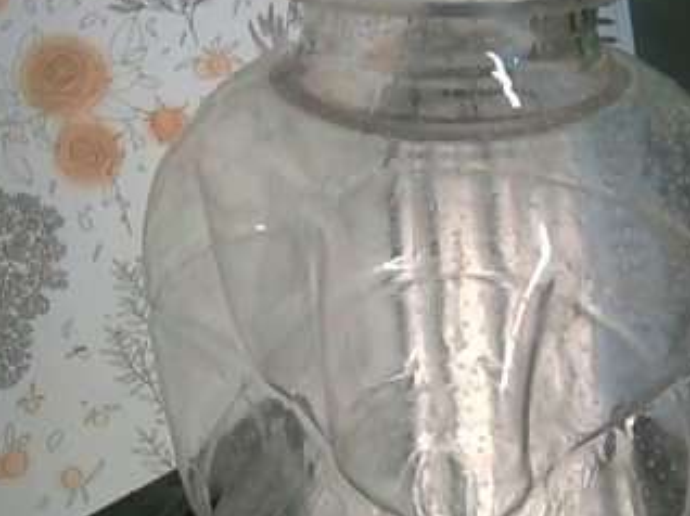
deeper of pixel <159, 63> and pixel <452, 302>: pixel <159, 63>
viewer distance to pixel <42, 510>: 35.9 centimetres
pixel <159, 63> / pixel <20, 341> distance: 14.4 centimetres
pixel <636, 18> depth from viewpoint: 43.9 centimetres
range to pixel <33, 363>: 37.8 centimetres
